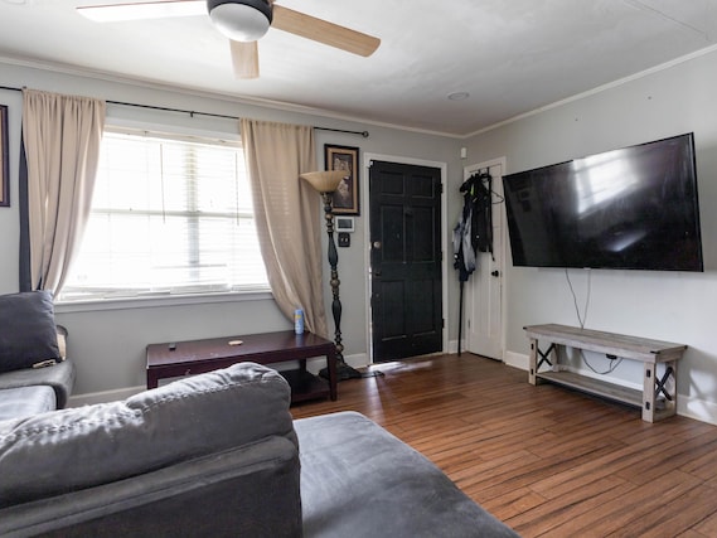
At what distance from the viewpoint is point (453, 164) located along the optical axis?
182 inches

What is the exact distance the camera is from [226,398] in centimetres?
78

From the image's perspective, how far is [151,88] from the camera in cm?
317

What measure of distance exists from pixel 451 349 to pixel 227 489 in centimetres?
419

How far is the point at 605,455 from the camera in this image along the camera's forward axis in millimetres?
2260

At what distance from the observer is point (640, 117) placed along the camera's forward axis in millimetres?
3029

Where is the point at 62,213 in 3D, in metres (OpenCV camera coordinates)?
(-2.10, -0.39, 2.84)

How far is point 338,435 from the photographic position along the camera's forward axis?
1326 millimetres

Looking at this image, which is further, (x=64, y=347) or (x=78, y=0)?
(x=64, y=347)

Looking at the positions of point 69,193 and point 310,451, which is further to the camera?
point 69,193

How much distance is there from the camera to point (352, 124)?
4012 millimetres

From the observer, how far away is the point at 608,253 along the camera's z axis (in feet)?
9.67

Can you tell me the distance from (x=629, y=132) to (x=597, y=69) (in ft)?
1.82

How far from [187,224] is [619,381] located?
12.3 ft

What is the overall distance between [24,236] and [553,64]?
12.9ft

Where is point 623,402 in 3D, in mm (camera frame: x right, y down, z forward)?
(1967, 992, 2943)

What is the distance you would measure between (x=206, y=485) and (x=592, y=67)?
3.52 meters

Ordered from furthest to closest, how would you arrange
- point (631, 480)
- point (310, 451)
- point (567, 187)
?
1. point (567, 187)
2. point (631, 480)
3. point (310, 451)

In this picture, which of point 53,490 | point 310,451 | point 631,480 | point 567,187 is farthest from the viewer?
point 567,187

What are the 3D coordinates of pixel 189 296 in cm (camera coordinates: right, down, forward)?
(-140, 23, 331)

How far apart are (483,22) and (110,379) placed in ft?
11.7

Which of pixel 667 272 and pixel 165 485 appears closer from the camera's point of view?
pixel 165 485

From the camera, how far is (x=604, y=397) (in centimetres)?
312
